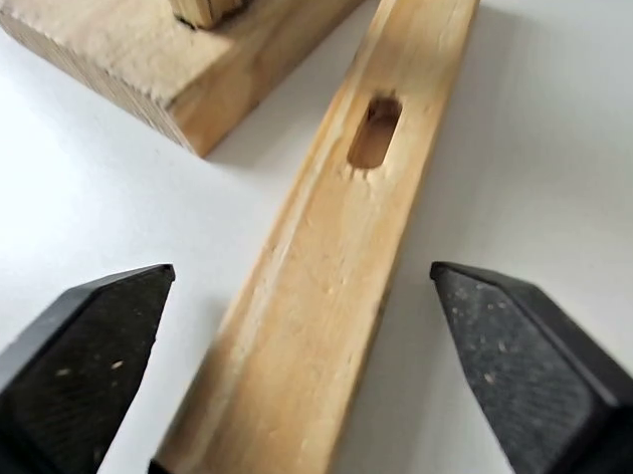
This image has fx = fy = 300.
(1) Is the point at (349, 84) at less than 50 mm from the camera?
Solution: No.
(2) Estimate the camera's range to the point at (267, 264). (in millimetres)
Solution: It's roughly 84 mm from the lens.
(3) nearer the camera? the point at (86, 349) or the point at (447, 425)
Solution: That would be the point at (86, 349).
